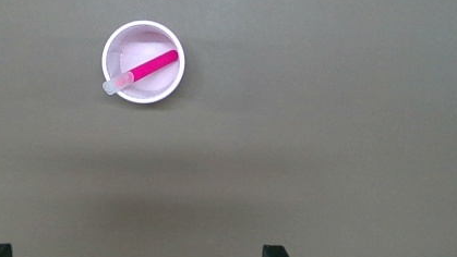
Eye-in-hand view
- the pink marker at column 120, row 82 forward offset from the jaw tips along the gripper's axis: 310 mm
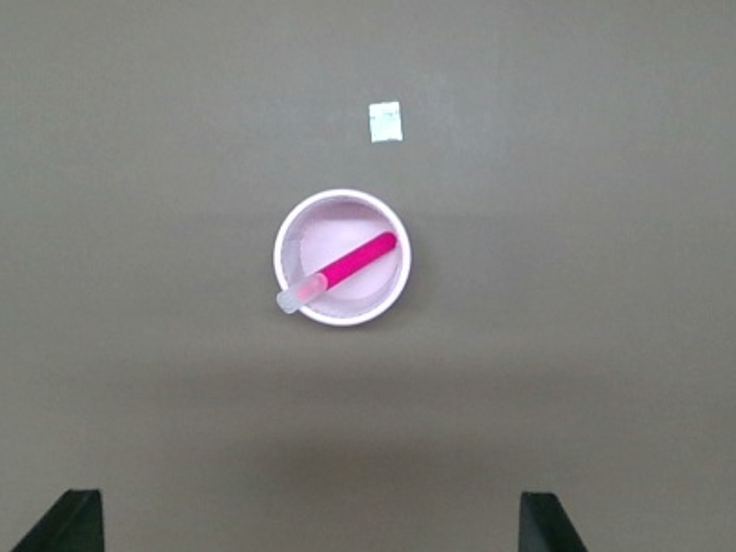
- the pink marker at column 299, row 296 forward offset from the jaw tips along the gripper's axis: 308 mm
